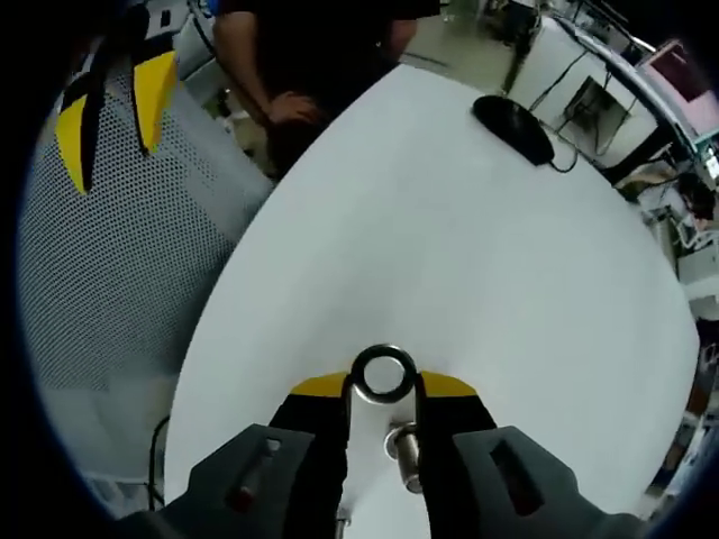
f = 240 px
point <409, 128> depth	8.5 inches
point <224, 198> distance to camera	6.8 inches
farther from lens, point <329, 281> or point <364, 147>	Point <364, 147>
Euclidean distance point <229, 293> to point <184, 165>	4.5 inches
